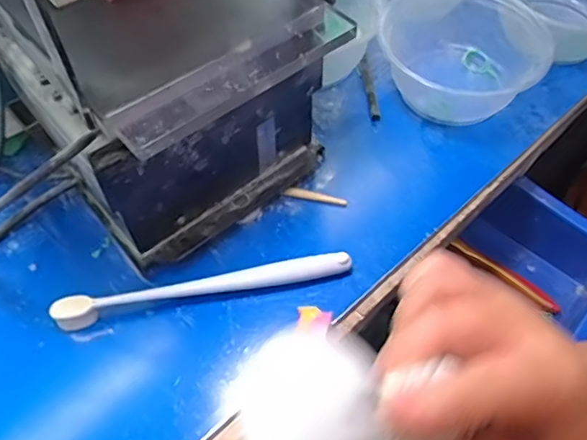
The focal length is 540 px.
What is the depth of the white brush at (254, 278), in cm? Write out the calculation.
Edges: (50, 318), (347, 253)
True size across the view: about 19.3 cm
Size in pixels = sqrt((347 - 50)^2 + (318 - 253)^2) = 304 px
Depth = focal length * true size / size in pixels = 540 * 19.3 / 304 = 34.3 cm
